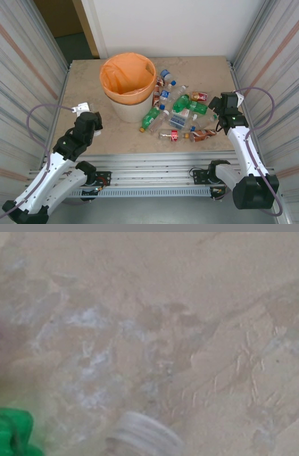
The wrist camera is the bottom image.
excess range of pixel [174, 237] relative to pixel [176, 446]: 3 in
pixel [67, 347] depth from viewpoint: 12 in
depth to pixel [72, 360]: 12 in
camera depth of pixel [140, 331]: 12 in
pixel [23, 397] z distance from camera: 11 in
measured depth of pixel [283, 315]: 11 in
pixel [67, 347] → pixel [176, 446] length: 4 in
